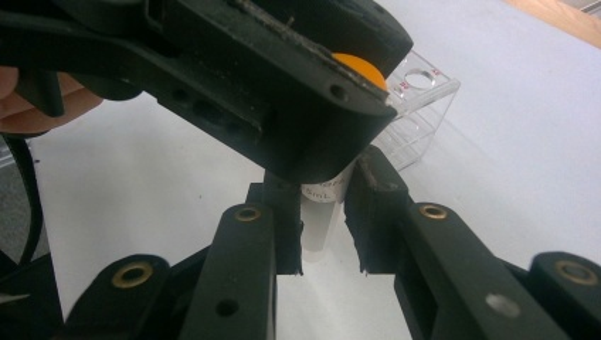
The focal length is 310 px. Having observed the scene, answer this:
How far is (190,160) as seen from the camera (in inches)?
9.13

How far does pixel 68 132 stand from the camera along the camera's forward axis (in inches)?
9.70

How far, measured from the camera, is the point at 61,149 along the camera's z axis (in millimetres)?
237

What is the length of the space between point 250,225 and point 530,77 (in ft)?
1.07

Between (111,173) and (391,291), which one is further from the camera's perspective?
(111,173)

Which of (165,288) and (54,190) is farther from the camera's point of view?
(54,190)

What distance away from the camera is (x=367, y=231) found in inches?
3.19

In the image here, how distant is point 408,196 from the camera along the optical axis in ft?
0.26

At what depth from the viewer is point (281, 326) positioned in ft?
0.56

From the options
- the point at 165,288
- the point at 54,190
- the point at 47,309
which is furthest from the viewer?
the point at 54,190

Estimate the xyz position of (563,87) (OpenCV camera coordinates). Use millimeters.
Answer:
(237, -75, 276)

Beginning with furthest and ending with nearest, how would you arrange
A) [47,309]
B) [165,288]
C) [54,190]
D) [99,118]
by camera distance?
1. [99,118]
2. [54,190]
3. [47,309]
4. [165,288]

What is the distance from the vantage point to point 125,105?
263 millimetres

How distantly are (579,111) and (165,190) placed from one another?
1.115ft

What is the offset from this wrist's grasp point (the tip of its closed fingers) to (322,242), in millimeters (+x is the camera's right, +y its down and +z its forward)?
(0, 21, 6)

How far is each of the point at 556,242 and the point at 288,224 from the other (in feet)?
0.67

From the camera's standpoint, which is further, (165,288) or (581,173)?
(581,173)

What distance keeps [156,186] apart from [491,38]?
1.143 ft

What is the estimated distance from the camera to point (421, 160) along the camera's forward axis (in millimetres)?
232

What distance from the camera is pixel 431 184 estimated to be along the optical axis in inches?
8.65

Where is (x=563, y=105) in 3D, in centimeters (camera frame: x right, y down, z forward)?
(22.7, -5.5, 26.3)

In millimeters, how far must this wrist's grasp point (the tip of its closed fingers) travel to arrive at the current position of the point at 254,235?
50

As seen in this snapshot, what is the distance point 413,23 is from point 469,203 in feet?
0.72

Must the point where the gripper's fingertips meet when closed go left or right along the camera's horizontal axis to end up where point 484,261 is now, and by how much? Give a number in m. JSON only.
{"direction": "right", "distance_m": 0.026}

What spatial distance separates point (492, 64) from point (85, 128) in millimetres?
369

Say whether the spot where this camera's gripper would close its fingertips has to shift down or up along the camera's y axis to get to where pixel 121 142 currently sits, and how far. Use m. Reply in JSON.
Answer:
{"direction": "up", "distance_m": 0.028}

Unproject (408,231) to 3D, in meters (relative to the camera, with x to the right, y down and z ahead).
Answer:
(0.026, 0.015, 0.072)
